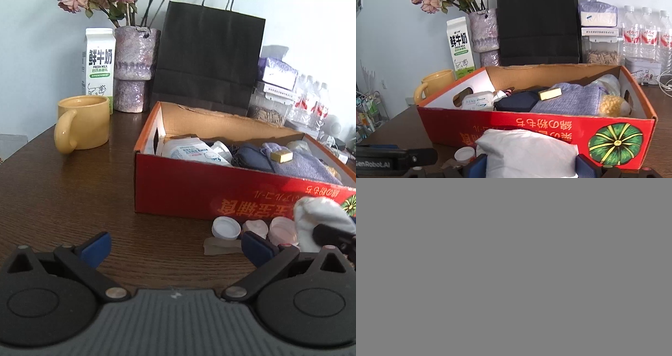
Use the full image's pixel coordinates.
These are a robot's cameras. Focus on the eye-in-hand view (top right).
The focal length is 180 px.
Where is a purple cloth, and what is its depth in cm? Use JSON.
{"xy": [570, 100], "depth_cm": 23.3}
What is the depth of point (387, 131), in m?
0.334
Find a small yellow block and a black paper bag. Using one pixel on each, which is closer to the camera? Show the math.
Small yellow block: pixel (549, 93), depth ≈ 25.7 cm
Black paper bag: pixel (538, 20), depth ≈ 47.4 cm
Depths: 25.7 < 47.4
Closer: small yellow block
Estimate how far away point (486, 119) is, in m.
0.202
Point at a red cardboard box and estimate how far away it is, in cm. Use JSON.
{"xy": [544, 129], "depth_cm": 18.5}
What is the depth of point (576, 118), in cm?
16.8
